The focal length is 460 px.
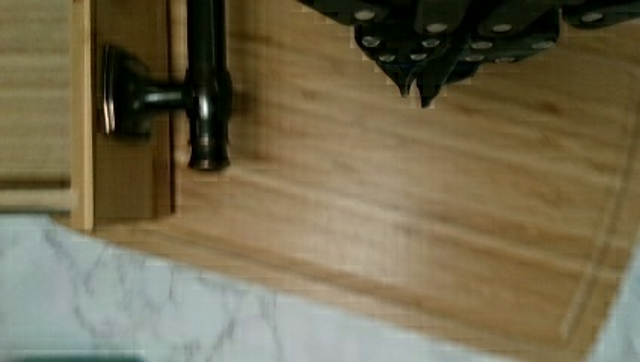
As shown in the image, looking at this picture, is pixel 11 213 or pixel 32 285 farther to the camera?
pixel 32 285

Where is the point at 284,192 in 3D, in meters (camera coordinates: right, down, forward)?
(-0.031, 0.012, 0.337)

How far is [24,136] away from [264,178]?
0.587 ft

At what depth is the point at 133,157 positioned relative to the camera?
28.6 cm

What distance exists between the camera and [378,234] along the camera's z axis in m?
0.329

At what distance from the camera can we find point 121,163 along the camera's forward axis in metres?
0.272

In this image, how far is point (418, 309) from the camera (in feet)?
1.068

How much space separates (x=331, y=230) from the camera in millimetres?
333

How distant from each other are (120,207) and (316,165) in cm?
13.2

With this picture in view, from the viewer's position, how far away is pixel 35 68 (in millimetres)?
341

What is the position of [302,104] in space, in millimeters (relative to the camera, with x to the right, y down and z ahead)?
(-18, -51, 335)

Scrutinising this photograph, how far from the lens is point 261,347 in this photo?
1.149 ft

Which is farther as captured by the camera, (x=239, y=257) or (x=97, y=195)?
(x=239, y=257)

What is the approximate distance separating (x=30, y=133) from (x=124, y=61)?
0.133 m

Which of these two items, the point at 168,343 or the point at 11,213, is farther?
the point at 168,343

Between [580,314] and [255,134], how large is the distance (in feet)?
0.832

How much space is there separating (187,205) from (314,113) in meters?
0.116

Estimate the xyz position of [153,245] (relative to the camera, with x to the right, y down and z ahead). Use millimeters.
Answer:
(-129, 51, 347)

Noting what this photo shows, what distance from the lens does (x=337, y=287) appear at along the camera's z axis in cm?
33.3

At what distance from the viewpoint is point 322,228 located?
0.334 m

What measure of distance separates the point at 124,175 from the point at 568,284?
0.959 feet
